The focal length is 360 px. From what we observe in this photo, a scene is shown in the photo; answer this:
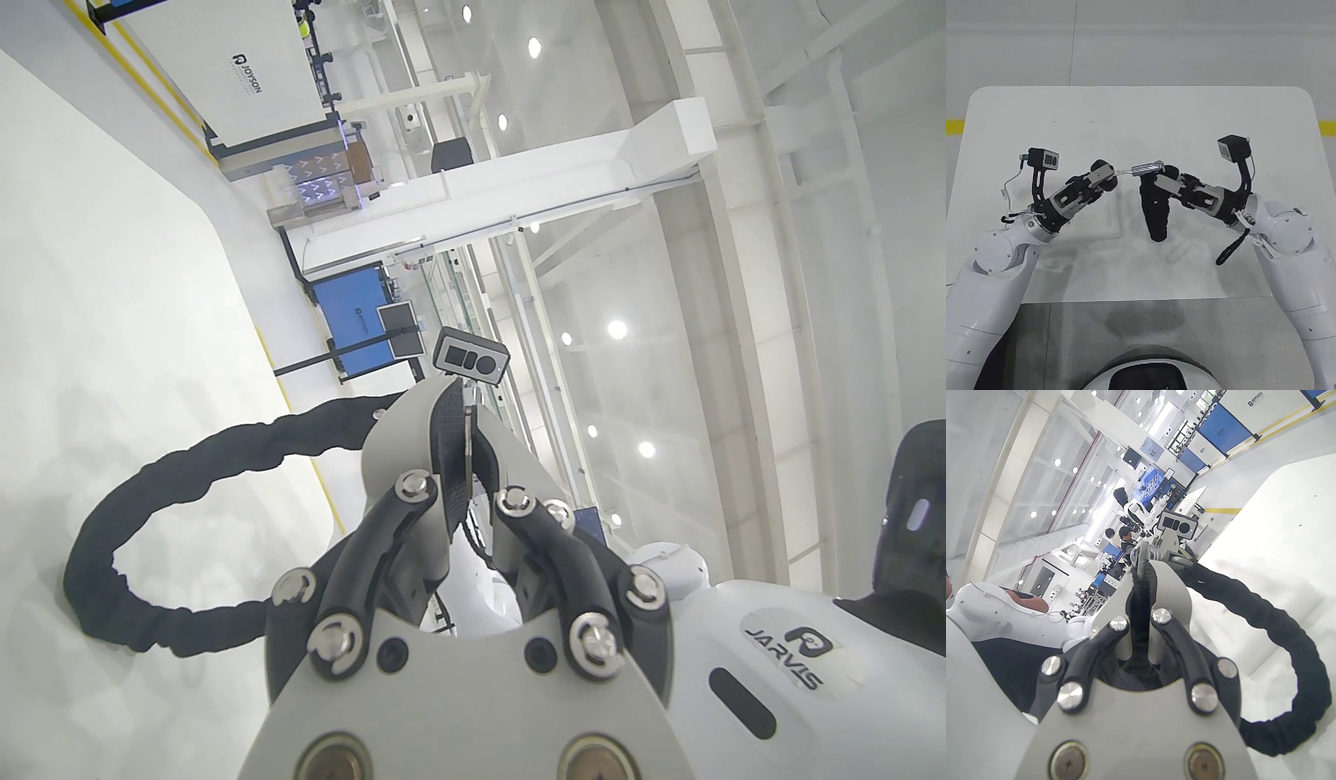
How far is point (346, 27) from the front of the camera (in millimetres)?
4034

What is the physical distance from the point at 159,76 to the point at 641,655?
3.570 meters

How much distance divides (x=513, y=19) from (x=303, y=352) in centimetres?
488.7

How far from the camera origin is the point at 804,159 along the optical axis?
3182 mm

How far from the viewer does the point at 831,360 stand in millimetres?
3334

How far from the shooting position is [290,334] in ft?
10.938

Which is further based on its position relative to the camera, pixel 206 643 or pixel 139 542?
pixel 139 542

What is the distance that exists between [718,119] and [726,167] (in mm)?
485

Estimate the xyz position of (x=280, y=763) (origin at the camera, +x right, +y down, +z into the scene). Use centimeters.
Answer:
(-2.6, 5.1, 4.6)

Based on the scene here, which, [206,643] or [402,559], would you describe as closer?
[402,559]

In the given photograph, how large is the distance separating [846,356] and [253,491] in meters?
4.853

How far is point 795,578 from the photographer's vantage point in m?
3.882

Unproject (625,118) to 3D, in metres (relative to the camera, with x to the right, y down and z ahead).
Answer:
(1.743, -3.155, 3.699)

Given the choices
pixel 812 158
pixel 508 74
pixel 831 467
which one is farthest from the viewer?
pixel 508 74

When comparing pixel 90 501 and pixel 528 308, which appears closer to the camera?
pixel 90 501

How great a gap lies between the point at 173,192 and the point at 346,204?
161.58 inches

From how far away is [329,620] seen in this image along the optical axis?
0.061 meters

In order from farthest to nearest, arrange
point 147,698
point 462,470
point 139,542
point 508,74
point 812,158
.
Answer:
point 508,74 > point 812,158 > point 139,542 > point 147,698 > point 462,470

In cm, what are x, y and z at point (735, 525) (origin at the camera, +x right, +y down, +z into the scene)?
(335.4, 150.6, 425.9)

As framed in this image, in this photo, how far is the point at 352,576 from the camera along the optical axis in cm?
7.0

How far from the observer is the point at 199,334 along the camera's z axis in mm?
427

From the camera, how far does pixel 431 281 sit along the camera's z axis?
5154 millimetres

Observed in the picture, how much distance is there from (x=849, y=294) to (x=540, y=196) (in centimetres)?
319.4
